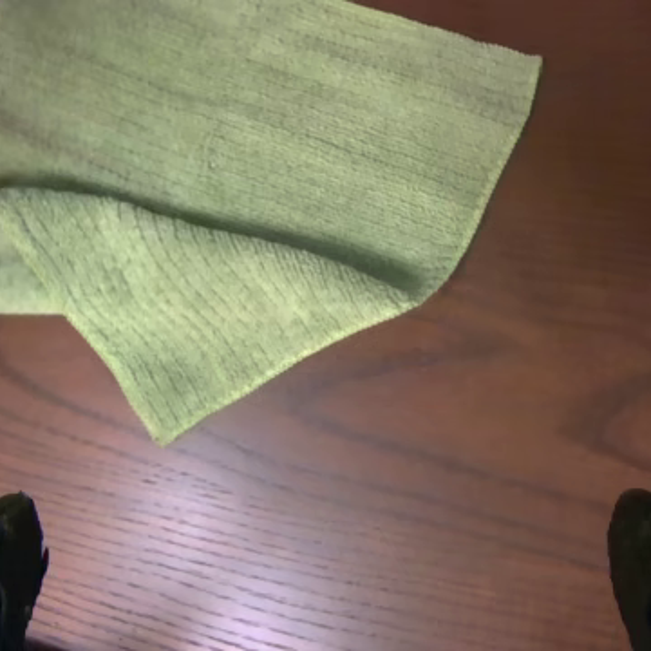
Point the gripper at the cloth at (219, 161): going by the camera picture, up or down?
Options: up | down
up
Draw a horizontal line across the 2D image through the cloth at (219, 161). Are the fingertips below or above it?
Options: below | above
below
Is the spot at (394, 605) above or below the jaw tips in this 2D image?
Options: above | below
below
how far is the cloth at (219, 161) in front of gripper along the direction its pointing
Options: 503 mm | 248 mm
248 mm
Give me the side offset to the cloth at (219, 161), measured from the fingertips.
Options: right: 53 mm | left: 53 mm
left: 53 mm
